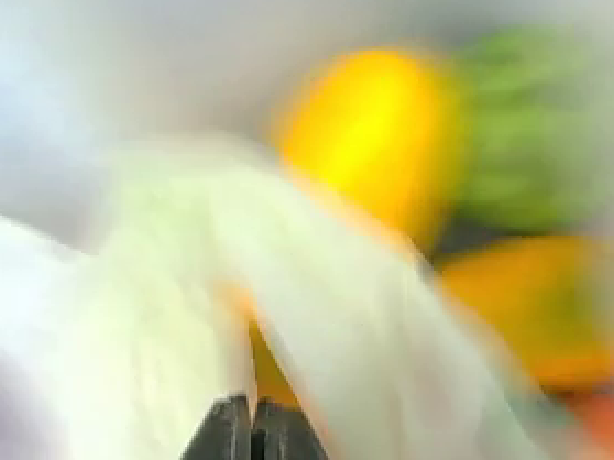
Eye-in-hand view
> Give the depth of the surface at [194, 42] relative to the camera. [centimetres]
34.2 cm.
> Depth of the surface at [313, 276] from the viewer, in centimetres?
21.7 cm.
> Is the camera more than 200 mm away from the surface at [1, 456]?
Yes.
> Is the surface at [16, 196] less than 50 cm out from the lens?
Yes.
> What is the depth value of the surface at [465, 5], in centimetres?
38.2 cm.
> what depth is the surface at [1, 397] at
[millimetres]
310 mm.
